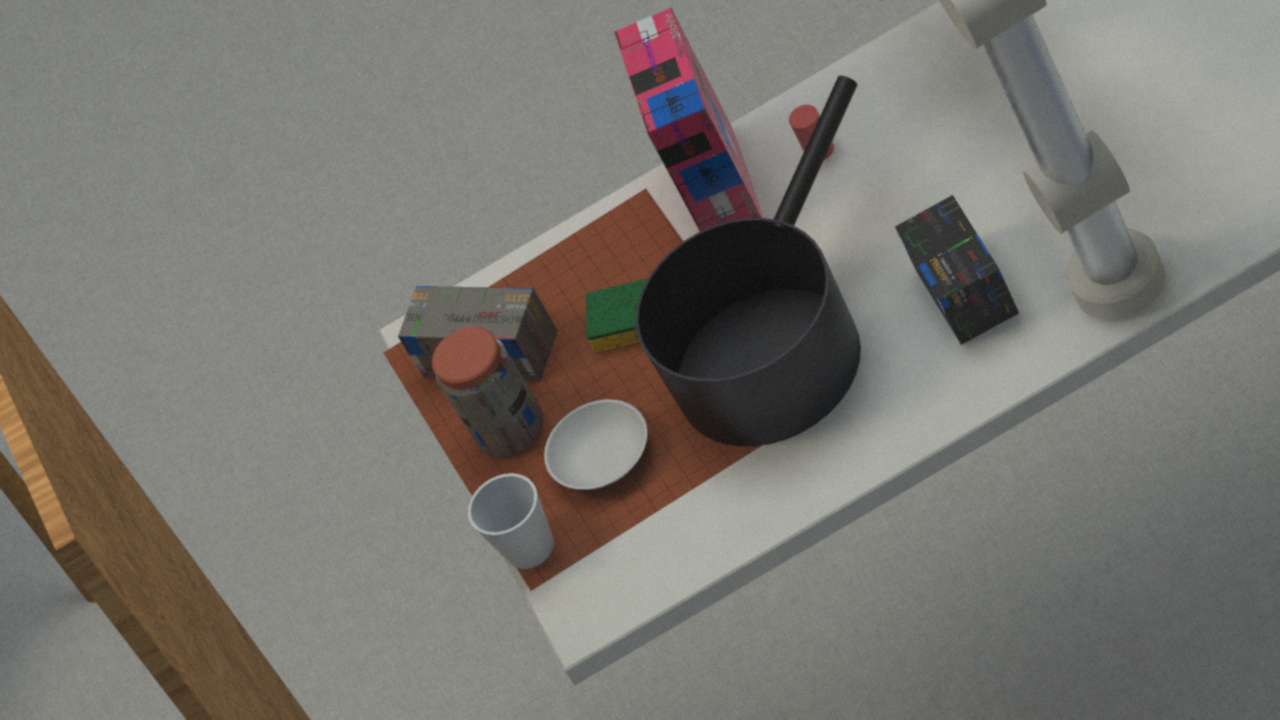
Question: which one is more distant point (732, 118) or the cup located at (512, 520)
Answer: point (732, 118)

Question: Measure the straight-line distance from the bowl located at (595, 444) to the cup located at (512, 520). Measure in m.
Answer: roughly 0.12 meters

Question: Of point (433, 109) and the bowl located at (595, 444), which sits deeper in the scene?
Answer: point (433, 109)

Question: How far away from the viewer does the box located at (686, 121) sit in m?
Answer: roughly 4.53 meters

